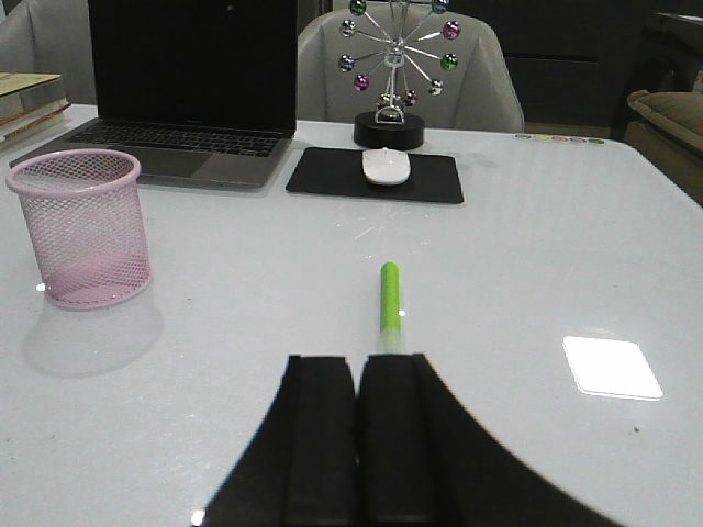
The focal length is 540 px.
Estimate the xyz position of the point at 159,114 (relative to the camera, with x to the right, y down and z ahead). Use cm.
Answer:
(-28.1, -20.3, 81.0)

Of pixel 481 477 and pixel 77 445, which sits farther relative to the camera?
pixel 77 445

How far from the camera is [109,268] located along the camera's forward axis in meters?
0.408

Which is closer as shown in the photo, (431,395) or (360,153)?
(431,395)

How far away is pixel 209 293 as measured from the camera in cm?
43.9

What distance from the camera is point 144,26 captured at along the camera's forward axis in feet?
2.523

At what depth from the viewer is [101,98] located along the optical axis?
0.811 m

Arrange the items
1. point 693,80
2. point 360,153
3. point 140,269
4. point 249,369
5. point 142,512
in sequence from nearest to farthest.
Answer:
1. point 142,512
2. point 249,369
3. point 140,269
4. point 360,153
5. point 693,80

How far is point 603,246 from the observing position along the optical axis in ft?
1.764

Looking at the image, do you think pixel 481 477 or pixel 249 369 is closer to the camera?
pixel 481 477

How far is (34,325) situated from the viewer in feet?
1.303

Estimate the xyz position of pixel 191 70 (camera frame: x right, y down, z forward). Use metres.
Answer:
(-0.226, -0.260, 0.784)

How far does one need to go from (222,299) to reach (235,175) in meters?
0.249

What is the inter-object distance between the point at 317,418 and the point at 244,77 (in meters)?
0.753

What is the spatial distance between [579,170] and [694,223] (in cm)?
16.7

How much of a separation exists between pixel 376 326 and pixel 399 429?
31.8cm

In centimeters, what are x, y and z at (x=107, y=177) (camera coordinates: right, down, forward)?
(-19.8, -6.0, 44.7)

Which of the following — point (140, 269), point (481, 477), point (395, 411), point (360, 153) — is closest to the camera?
point (481, 477)

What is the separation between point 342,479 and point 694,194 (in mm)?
1393

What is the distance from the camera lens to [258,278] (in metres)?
0.464

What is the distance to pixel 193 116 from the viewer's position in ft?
2.644

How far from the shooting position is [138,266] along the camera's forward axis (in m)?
0.431

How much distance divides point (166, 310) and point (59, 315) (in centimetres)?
7.6
